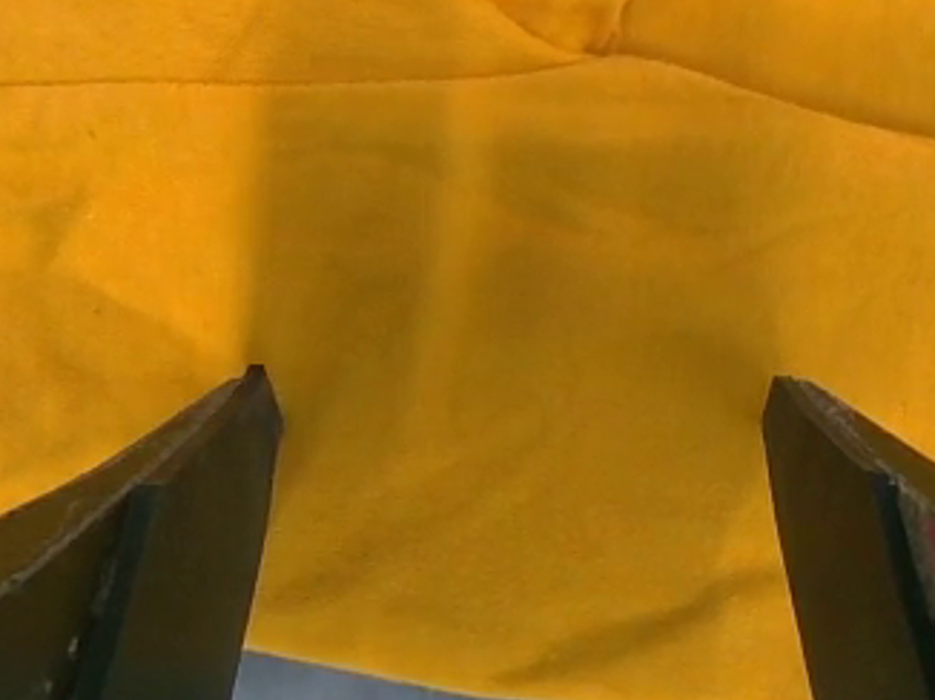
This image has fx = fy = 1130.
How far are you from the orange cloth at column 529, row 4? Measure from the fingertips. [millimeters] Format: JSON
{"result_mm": 53}

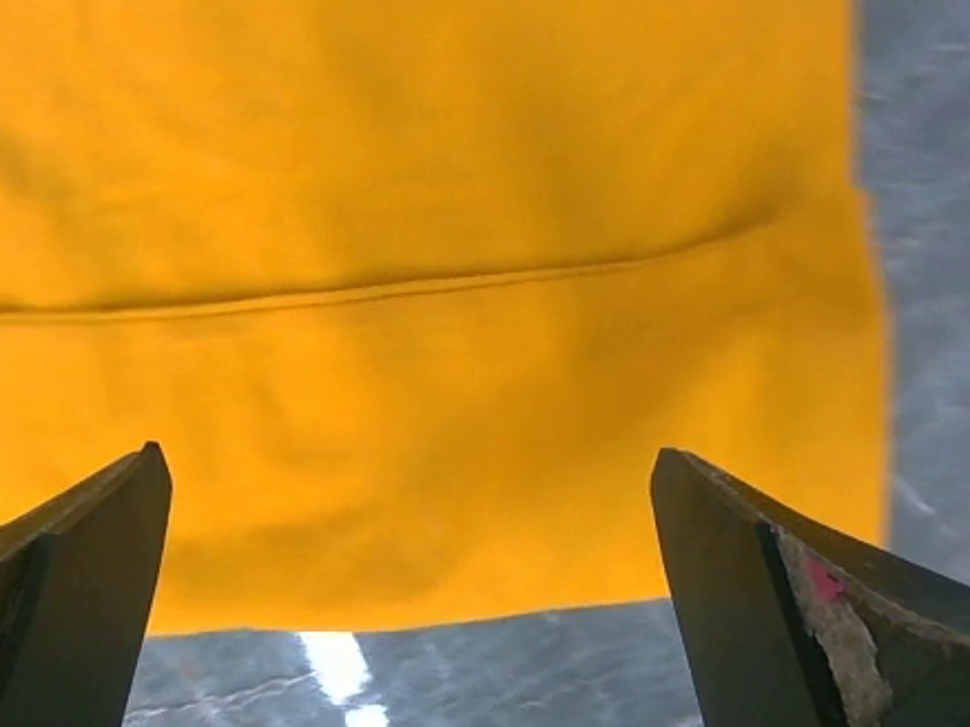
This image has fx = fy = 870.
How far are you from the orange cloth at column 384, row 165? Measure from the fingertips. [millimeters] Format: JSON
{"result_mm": 96}

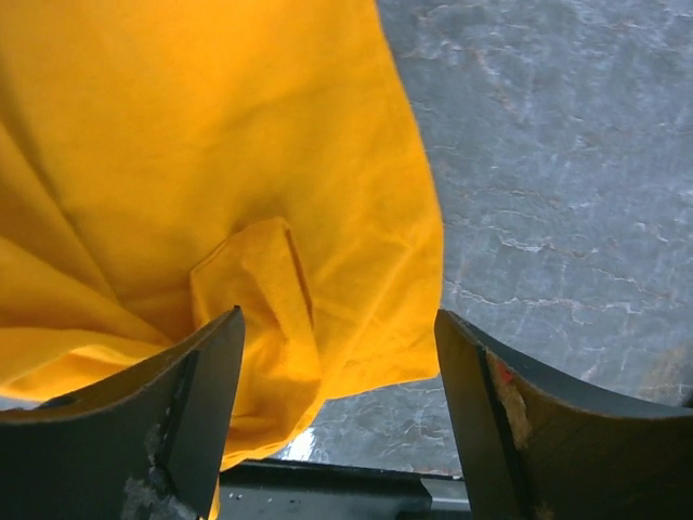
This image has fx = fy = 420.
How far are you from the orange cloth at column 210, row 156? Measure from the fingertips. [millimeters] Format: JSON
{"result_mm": 94}

